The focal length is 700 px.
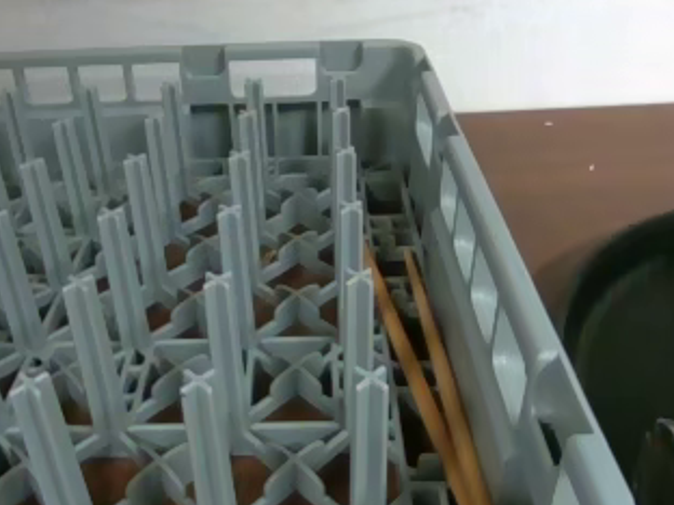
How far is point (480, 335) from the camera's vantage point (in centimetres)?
27.7

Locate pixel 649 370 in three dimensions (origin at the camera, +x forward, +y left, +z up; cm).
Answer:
(35.4, -15.3, -5.7)

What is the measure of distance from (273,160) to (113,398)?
10.32 inches

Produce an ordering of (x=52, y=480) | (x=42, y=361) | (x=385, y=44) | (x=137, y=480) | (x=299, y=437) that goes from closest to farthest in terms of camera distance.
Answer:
(x=52, y=480), (x=137, y=480), (x=299, y=437), (x=42, y=361), (x=385, y=44)

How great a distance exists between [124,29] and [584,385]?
17.68 inches

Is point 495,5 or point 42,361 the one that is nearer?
point 42,361

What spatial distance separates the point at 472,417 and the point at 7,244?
22.8 cm

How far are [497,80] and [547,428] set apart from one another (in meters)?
0.47

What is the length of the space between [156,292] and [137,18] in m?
0.29

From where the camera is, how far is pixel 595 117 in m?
0.62

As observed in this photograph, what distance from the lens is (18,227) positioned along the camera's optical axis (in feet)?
1.35

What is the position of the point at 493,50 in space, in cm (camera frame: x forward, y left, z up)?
(61.0, -13.6, 17.6)

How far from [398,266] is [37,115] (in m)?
0.27

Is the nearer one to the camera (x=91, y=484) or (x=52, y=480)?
(x=52, y=480)

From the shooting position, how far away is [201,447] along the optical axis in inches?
9.19

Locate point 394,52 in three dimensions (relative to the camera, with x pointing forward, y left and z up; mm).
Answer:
(483, -39, 139)

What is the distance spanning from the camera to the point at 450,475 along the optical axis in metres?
0.28

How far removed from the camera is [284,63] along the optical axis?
50.4 centimetres

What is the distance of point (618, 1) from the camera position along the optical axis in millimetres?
594

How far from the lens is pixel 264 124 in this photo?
506mm

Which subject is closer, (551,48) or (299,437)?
(299,437)

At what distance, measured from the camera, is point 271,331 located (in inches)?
14.10

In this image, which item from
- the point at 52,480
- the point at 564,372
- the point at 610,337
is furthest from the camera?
the point at 610,337
